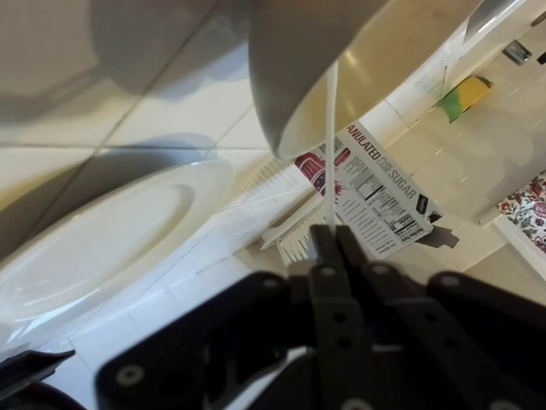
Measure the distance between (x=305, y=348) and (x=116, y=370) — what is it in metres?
0.060

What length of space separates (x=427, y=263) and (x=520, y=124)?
470mm

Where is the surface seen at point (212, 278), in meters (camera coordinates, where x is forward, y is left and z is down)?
(0.900, 0.132, 0.160)

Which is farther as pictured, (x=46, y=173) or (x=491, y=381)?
(x=46, y=173)

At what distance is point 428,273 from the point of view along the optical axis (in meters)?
1.323

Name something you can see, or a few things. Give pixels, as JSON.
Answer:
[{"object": "white spoon", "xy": [330, 145]}]

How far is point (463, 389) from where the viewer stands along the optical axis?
2.95 inches

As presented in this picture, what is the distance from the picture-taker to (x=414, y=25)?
0.214 meters

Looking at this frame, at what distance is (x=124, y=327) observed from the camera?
0.633 metres

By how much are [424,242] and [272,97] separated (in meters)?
0.374

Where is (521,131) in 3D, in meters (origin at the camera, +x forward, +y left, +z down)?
(1.167, -0.676, -0.201)

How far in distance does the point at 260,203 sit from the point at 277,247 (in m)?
0.566

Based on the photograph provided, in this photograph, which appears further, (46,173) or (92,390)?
(46,173)

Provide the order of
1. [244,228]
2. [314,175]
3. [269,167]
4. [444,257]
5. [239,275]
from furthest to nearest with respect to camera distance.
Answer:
[444,257]
[239,275]
[244,228]
[314,175]
[269,167]

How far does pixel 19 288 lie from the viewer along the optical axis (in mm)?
247

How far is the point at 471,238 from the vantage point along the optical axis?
1.257 metres

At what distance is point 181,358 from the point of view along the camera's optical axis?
0.293ft

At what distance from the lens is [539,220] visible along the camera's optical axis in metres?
1.142
